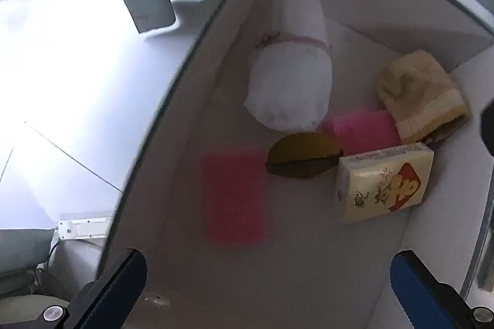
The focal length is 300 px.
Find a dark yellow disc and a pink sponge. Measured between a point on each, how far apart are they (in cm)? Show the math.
Dark yellow disc: pixel (304, 155), depth ≈ 19.5 cm
Pink sponge: pixel (362, 131), depth ≈ 21.3 cm
Difference across the image ≈ 5.0 cm
Depth difference = 21.3 − 19.5 = 1.8 cm
Total distance = √(difference across the image² + depth difference²) = √(5.0² + 1.8²) = 5.3 cm
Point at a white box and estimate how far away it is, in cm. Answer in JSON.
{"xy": [178, 88], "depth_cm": 13.6}
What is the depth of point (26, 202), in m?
0.688
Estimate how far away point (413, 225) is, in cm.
22.3
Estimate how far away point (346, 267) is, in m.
0.221
